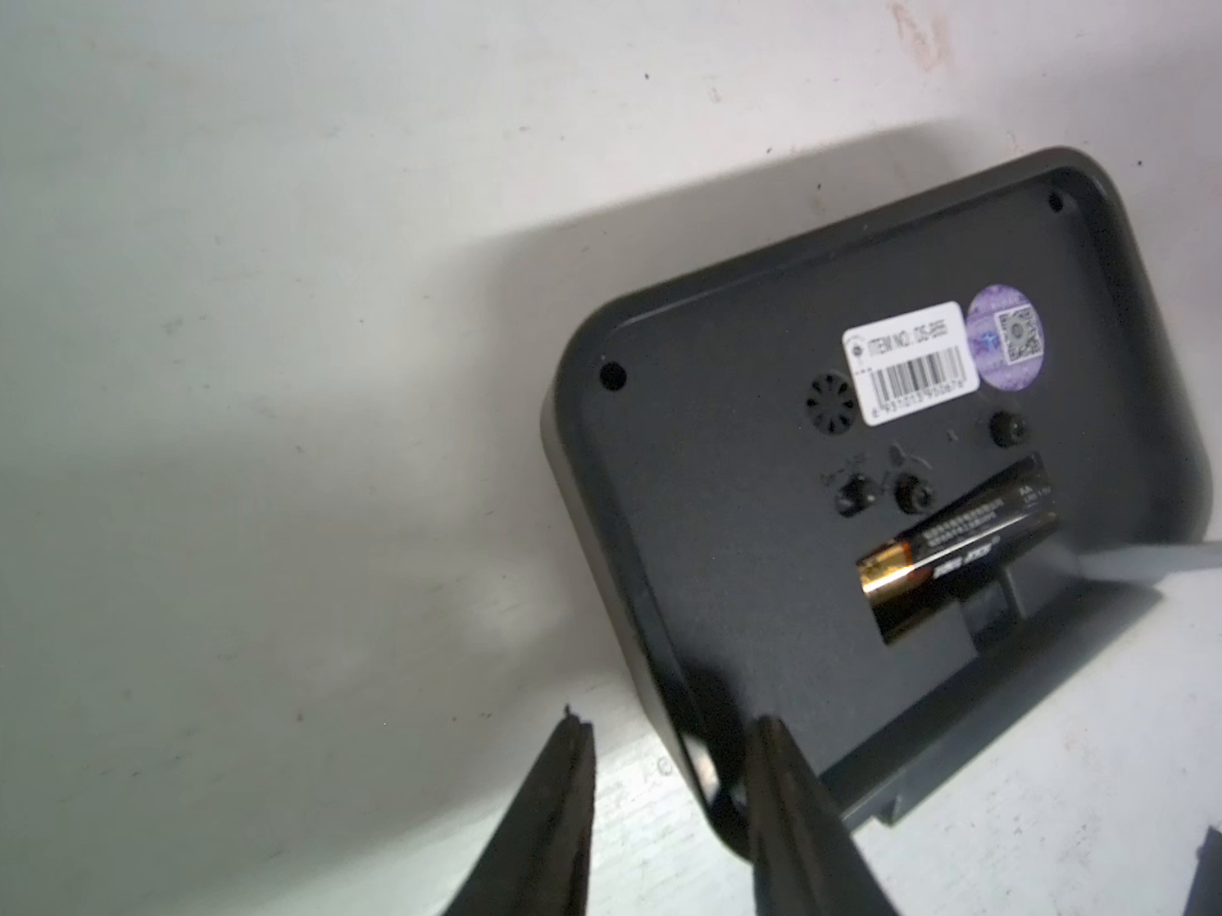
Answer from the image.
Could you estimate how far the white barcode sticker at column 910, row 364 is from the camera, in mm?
About 119 mm

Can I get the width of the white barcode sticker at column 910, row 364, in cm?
About 1.9 cm

